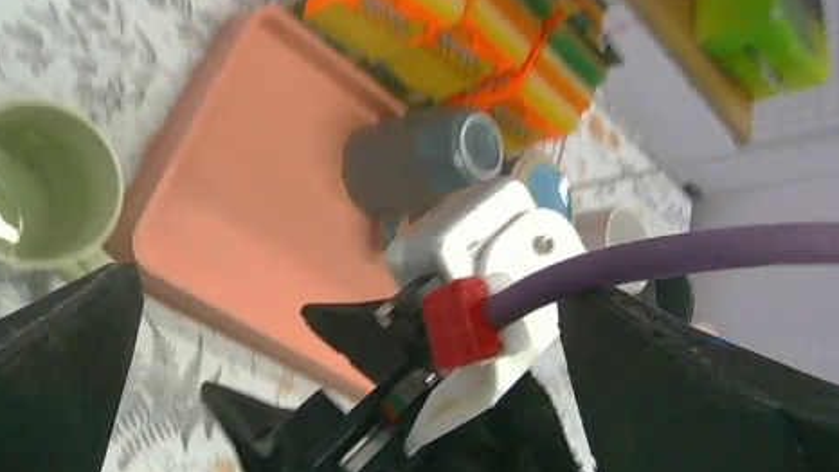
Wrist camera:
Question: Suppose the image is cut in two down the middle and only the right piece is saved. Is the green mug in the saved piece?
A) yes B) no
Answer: B

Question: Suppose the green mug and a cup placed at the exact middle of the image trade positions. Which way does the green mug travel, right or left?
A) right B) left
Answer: A

